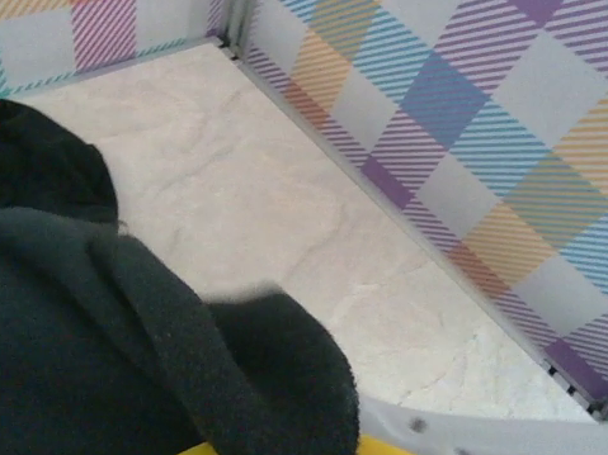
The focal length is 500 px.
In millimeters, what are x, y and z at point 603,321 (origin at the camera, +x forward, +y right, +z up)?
(583, 350, -110)

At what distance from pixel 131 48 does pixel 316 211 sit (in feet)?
1.119

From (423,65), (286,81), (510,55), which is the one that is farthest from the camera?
(286,81)

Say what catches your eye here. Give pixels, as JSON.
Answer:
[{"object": "t-shirt", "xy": [18, 369]}]

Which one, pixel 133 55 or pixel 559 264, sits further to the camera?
pixel 133 55

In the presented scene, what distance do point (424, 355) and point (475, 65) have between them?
32.4 cm

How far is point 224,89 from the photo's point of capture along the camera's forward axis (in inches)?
27.00

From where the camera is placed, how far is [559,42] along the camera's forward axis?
498 millimetres

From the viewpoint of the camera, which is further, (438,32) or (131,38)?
(131,38)

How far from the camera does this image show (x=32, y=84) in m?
0.602

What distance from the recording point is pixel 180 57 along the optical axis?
0.697 m

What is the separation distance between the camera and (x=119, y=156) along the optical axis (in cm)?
56.6

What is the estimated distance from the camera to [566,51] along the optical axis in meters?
0.497

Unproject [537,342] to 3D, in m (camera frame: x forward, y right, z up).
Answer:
(0.657, 0.308, -0.153)

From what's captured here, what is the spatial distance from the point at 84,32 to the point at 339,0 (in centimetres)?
31.9

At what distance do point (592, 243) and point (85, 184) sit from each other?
547 mm

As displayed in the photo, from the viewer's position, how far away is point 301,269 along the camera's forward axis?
55.3 centimetres

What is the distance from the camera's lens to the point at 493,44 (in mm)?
542
